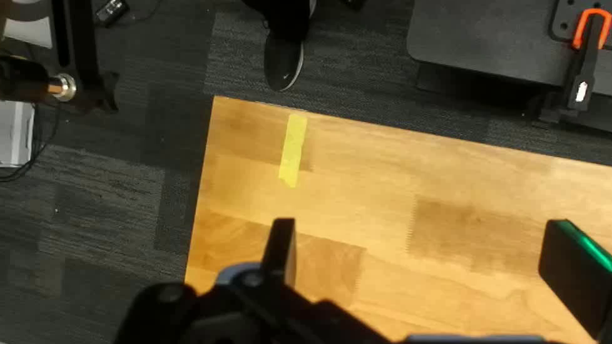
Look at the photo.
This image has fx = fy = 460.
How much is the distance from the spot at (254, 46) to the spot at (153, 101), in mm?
Around 413mm, point to point.
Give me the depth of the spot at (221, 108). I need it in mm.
The spot at (221, 108) sits about 609mm away.
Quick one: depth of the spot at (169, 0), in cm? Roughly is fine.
The spot at (169, 0) sits about 163cm away.
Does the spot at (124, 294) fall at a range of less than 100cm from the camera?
nope
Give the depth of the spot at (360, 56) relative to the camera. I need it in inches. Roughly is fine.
Around 57in.
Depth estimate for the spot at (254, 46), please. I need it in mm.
1543mm or so.
